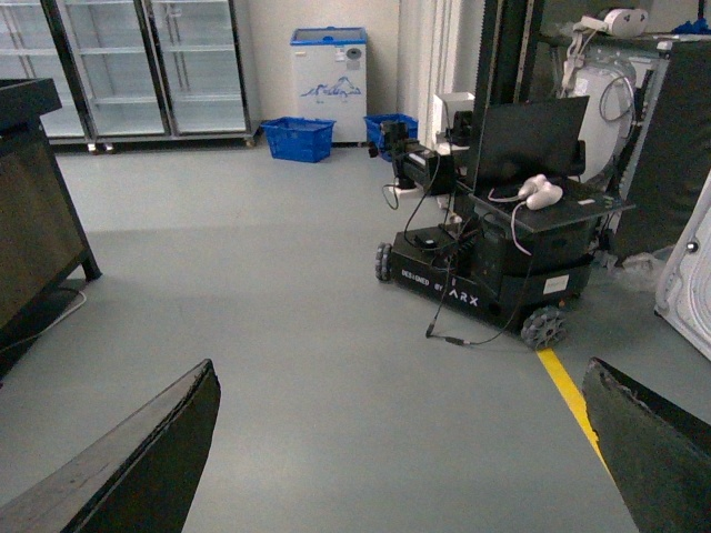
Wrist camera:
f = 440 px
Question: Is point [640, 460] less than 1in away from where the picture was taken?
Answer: No.

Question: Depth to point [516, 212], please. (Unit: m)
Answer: About 1.094m.

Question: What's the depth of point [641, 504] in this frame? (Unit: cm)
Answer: About 8.2cm.

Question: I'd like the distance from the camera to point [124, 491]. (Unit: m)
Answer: About 0.068m.

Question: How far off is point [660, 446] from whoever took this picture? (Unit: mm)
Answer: About 77mm.

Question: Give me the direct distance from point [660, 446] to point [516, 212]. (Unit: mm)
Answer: About 1088mm.

